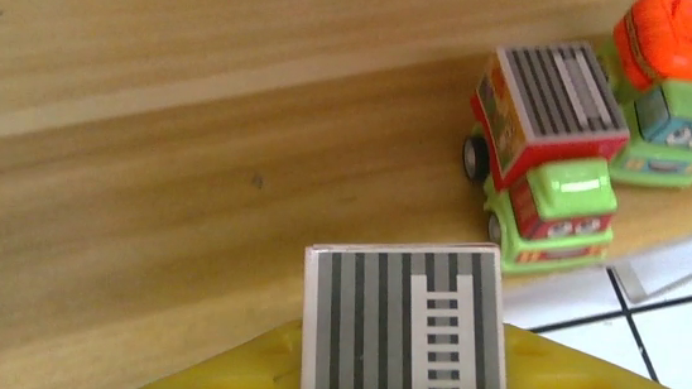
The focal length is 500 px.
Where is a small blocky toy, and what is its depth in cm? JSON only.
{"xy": [549, 128], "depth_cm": 11.4}
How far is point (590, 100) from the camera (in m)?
0.119
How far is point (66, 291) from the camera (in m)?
0.120
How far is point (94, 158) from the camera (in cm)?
13.8
